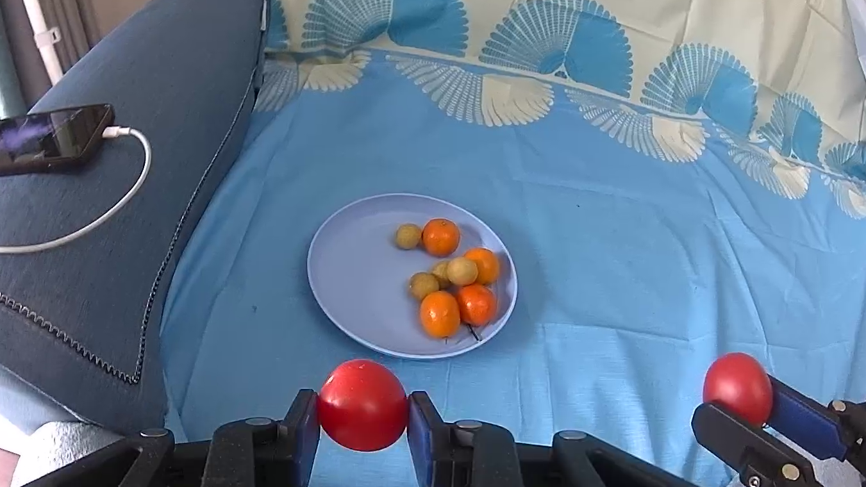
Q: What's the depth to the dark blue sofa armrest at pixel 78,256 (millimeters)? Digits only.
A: 284
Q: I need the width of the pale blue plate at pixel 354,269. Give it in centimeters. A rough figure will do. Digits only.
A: 19
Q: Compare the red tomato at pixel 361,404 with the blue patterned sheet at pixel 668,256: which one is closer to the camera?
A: red tomato
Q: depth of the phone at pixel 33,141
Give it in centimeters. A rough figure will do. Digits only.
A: 30
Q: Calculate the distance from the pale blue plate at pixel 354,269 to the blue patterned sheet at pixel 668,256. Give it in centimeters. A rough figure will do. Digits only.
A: 37
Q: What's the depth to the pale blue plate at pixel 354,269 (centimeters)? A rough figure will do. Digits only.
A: 44
